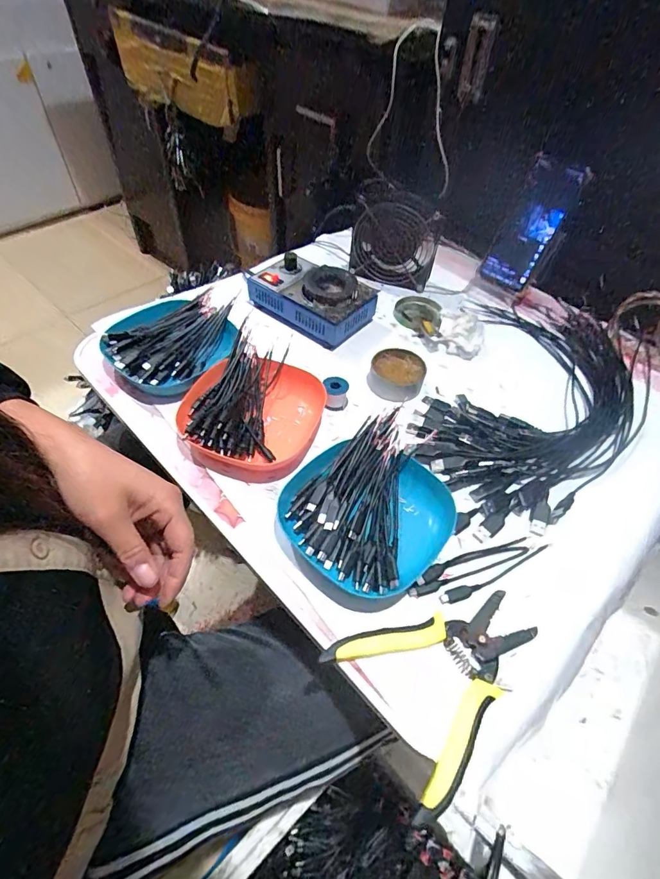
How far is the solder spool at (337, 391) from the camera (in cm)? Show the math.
Edge pixels: (336, 376), (336, 411)
Real size ≈ 3.9 cm
Apparent size = 411 − 376 = 35 px
Focal length ≈ 450 px
Distance from the camera = focal length × real size / apparent size = 450 × 3.9 / 35 = 50.1 cm
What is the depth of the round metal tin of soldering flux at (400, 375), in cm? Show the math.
Edge pixels: (367, 375), (425, 375)
Real size ≈ 6.9 cm
Apparent size = 425 − 367 = 58 px
Distance from the camera = focal length × real size / apparent size = 450 × 6.9 / 58 = 53.5 cm
